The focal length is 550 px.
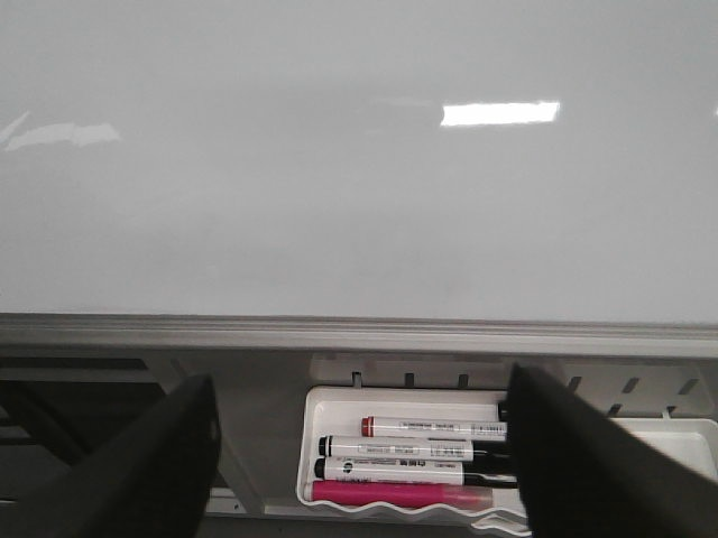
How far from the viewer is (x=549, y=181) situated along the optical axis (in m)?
0.266

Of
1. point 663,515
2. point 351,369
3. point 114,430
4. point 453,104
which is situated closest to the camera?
point 663,515

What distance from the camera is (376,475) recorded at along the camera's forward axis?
385mm

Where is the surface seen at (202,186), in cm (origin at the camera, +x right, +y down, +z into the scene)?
(-8.3, -3.6, 28.2)

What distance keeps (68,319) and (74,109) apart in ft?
0.377

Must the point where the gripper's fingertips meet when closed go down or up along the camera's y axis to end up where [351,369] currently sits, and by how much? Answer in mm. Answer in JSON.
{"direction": "down", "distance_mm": 50}

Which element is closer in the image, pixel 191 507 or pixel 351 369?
pixel 191 507

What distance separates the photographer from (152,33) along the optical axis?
0.263m

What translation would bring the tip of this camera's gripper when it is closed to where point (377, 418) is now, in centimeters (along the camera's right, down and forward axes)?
(1.0, 8.8, 29.2)

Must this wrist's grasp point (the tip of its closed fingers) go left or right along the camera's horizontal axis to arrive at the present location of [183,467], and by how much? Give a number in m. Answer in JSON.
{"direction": "left", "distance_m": 0.031}

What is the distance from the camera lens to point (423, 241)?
28.0 centimetres

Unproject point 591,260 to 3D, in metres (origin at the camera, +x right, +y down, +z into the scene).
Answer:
(0.114, 0.002, 0.276)

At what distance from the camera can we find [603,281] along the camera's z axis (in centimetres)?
27.9

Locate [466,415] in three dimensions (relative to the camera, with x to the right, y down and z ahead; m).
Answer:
(0.077, 0.119, 0.413)

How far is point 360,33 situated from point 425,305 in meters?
0.138

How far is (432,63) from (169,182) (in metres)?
0.144

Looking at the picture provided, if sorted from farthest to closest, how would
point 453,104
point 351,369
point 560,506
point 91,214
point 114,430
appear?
point 114,430
point 351,369
point 91,214
point 453,104
point 560,506

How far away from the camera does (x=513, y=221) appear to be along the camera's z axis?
274mm

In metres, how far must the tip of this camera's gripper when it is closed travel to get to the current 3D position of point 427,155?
0.174

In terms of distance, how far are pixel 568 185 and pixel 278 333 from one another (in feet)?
0.549

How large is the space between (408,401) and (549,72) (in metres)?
0.260

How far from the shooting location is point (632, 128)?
25.6 centimetres

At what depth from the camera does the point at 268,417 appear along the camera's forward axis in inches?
18.17

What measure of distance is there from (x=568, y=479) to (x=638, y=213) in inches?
8.46

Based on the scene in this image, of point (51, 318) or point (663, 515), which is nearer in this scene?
point (663, 515)

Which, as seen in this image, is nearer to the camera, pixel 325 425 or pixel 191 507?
pixel 191 507

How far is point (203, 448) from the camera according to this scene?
102 millimetres
